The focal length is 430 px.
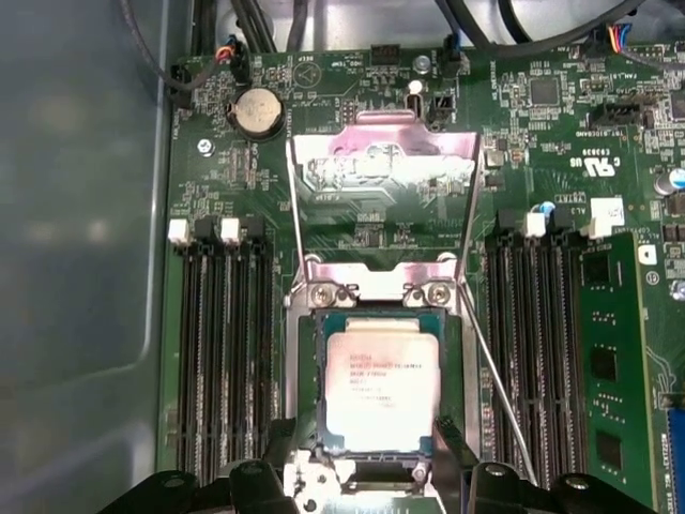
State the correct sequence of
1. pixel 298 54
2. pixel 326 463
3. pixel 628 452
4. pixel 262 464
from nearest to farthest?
pixel 262 464 < pixel 628 452 < pixel 326 463 < pixel 298 54

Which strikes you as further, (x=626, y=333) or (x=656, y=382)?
(x=656, y=382)

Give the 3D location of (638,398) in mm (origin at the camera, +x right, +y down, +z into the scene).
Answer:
(97, 45, 136)

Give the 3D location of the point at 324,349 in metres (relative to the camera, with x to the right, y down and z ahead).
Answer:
(-0.006, 0.035, 0.168)

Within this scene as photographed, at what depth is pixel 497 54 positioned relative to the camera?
0.173 m

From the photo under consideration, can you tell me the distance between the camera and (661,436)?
0.533 ft

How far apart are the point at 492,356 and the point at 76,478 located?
14.8 cm

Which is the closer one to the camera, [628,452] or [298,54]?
[628,452]

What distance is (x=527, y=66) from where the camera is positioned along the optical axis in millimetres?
183

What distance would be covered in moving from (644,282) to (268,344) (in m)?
0.154

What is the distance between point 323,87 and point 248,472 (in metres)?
0.154

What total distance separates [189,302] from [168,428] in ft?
0.168

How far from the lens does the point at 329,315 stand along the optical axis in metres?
0.167

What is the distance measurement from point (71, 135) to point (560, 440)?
199mm

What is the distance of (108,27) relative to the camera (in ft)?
0.477

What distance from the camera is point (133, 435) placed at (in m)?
0.159

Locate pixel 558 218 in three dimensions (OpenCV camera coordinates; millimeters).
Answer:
(80, -16, 156)

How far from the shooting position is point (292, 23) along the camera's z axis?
207 millimetres

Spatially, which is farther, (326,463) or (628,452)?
(326,463)

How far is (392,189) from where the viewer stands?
179 mm

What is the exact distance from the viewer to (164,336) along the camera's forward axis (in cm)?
17.4

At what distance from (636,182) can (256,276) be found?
6.39 inches

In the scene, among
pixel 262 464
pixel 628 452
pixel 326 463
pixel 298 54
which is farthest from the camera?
pixel 298 54
